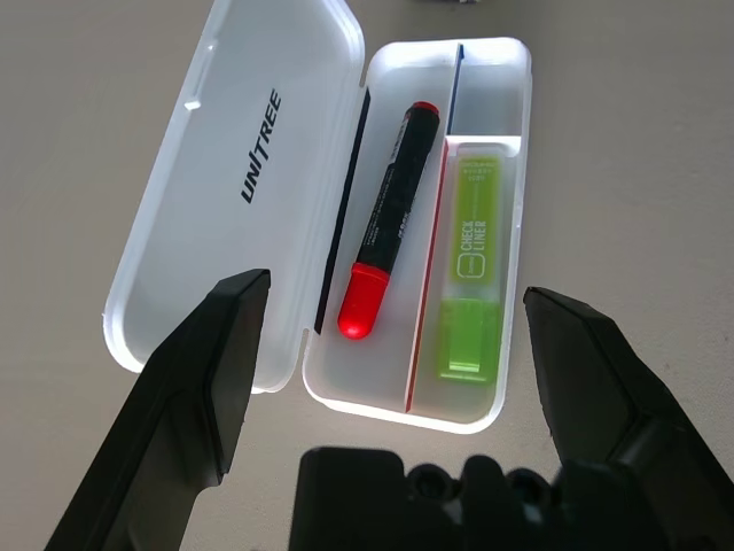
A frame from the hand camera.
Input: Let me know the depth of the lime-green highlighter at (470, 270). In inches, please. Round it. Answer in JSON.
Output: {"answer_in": 8}
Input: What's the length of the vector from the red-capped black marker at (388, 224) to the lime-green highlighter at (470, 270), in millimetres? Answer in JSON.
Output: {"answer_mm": 45}
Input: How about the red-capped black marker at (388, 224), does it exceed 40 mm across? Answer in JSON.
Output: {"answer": false}
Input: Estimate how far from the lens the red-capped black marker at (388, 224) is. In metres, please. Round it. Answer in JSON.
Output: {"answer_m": 0.22}
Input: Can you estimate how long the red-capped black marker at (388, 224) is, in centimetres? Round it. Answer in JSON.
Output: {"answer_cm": 13}
